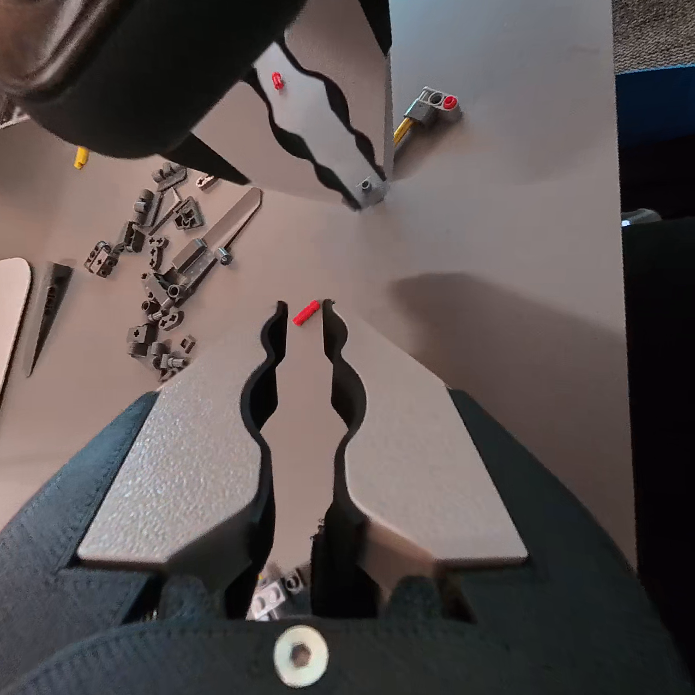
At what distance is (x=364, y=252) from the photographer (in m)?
0.216

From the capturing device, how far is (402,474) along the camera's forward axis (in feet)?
0.251

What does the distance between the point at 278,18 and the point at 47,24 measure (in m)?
0.031

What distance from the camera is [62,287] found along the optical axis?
309 millimetres

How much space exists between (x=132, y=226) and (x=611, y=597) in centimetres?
30.4

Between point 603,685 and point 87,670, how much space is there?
58 millimetres

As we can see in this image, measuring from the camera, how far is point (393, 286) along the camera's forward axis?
0.205 meters

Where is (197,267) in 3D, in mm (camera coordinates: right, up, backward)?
(-90, 48, -255)

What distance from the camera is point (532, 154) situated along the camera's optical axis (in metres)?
0.196

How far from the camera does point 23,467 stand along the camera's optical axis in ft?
0.905

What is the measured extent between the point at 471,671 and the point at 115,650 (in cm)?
4.0

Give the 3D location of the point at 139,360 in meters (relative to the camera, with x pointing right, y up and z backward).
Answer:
(-0.128, -0.008, -0.257)

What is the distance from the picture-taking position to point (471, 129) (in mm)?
210

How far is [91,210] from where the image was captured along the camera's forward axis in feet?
1.044

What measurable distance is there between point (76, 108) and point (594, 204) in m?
0.182

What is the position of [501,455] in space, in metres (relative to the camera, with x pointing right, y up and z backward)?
(0.027, -0.020, -0.082)

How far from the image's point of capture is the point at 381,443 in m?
0.082
